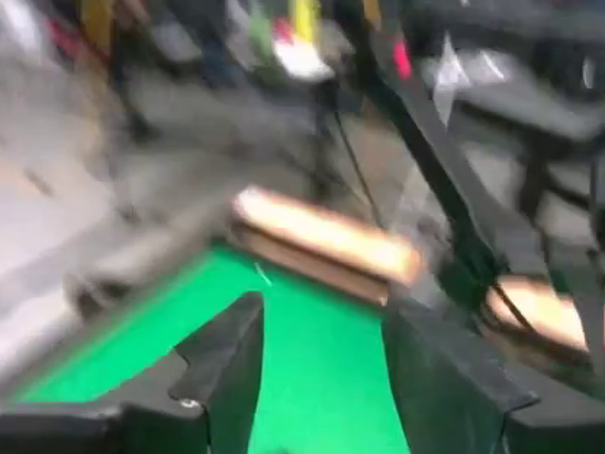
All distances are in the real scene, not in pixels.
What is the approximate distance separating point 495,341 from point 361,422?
0.645ft

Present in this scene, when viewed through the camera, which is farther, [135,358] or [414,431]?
[135,358]

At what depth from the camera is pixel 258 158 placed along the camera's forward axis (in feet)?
10.704

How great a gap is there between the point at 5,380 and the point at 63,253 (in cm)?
193.1

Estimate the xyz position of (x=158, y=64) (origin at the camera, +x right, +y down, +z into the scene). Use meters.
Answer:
(-0.711, -0.802, 2.297)

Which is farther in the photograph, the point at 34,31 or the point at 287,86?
the point at 34,31

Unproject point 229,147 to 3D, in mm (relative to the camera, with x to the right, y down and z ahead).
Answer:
(-533, -580, 3423)

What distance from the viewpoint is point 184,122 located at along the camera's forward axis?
379.4 centimetres

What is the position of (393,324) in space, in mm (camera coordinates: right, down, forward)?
(19, 20, 98)

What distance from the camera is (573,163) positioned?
0.848m

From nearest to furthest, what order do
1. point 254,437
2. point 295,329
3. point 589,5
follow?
1. point 254,437
2. point 295,329
3. point 589,5

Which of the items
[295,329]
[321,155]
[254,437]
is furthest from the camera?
[321,155]

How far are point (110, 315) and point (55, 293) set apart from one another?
1.624m

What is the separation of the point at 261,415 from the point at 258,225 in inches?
14.02

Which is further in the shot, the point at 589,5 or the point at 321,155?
the point at 321,155

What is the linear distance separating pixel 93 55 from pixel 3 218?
1014mm

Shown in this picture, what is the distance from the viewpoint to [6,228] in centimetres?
238.7

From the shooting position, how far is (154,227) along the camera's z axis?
8.005 feet

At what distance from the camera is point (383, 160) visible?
10.305 ft

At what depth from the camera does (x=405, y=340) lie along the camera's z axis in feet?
0.298

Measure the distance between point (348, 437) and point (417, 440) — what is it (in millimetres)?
404

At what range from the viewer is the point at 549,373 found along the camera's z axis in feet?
1.705

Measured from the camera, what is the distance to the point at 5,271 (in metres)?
2.072
